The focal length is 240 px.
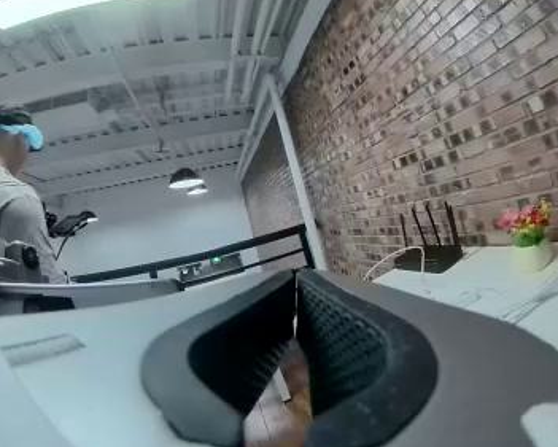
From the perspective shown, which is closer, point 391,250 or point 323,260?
point 391,250

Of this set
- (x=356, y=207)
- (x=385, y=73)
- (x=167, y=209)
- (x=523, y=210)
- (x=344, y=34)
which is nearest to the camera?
(x=523, y=210)

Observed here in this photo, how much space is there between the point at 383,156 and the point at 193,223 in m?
4.31

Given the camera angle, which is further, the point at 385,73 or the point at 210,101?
the point at 210,101

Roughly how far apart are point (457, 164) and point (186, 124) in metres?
3.61

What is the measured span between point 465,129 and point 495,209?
32.3cm

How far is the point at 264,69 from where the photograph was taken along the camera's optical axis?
2.12 m

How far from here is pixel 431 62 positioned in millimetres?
694

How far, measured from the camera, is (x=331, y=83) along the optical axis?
1390 millimetres

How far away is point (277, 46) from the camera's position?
6.316 ft

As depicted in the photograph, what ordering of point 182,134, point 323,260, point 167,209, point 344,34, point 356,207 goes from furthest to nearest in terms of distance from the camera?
point 167,209
point 182,134
point 323,260
point 356,207
point 344,34

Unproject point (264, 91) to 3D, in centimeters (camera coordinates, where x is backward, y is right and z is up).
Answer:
(-230.5, -17.8, 139.7)

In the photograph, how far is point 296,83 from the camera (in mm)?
1865

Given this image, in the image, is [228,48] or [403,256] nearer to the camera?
[403,256]

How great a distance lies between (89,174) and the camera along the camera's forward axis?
13.445 ft

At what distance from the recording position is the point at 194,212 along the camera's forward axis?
483.2 centimetres

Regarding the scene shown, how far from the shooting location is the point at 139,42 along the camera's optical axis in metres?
1.61

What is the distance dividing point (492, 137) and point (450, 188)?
291 mm

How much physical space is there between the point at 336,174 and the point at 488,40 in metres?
1.33

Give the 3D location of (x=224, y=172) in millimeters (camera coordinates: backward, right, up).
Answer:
(-4888, -1137, 1024)

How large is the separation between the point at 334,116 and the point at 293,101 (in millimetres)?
733

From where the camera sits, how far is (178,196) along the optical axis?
15.664ft

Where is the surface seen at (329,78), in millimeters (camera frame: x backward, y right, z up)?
(-1390, 340, 966)
